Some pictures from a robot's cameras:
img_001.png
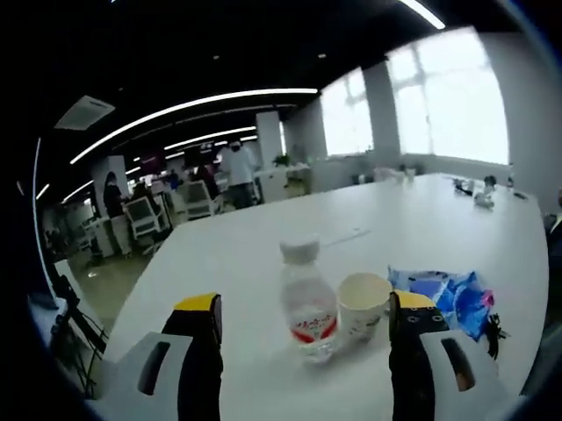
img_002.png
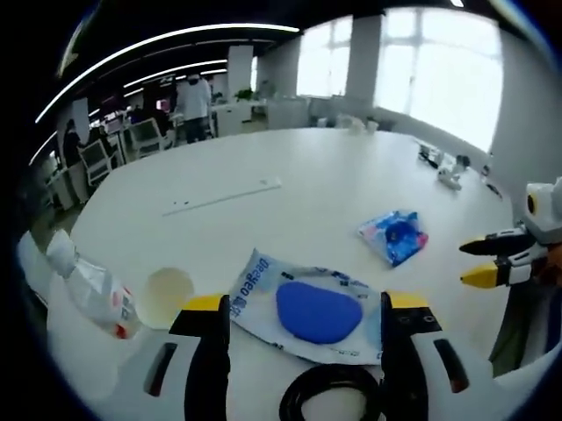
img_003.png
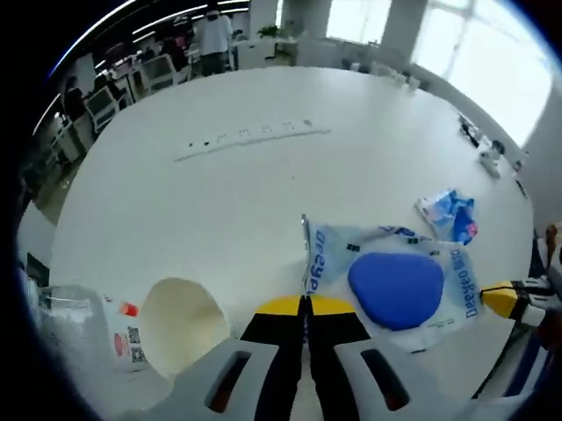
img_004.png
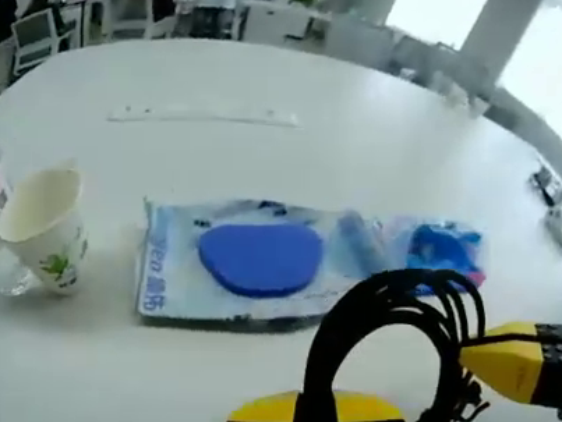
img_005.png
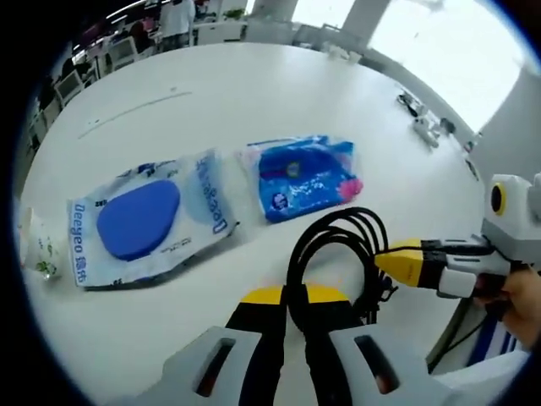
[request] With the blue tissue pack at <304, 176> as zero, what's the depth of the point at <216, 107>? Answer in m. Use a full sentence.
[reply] The offset in depth of the point at <216, 107> relative to the blue tissue pack at <304, 176> is 0.04 m.
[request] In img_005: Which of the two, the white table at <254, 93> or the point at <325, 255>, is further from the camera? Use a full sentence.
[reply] Given the white table at <254, 93> and the point at <325, 255>, the farther one from the lens is the white table at <254, 93>.
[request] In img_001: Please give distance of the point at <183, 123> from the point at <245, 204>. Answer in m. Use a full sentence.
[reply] The point at <245, 204> lies at a distance from the point at <183, 123> of about 3.74 m.
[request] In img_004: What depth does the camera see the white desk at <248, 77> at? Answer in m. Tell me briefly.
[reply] The depth of the white desk at <248, 77> is 0.59 m.
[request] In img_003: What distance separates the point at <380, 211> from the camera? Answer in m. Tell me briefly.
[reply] The depth of the point at <380, 211> is 0.24 m.
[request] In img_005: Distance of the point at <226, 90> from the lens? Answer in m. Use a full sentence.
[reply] The point at <226, 90> has a depth from the camera of 0.28 m.
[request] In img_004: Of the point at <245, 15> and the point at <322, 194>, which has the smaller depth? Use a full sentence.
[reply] In the comparison between the point at <245, 15> and the point at <322, 194>, the closer to the camera is the point at <322, 194>.
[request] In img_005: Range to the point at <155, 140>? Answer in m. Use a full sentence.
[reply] The point at <155, 140> lies at roughly 0.19 m from the camera.
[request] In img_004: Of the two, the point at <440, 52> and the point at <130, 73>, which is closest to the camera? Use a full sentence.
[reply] From the camera's viewpoint, the closer of the point at <440, 52> and the point at <130, 73> is the point at <130, 73>.
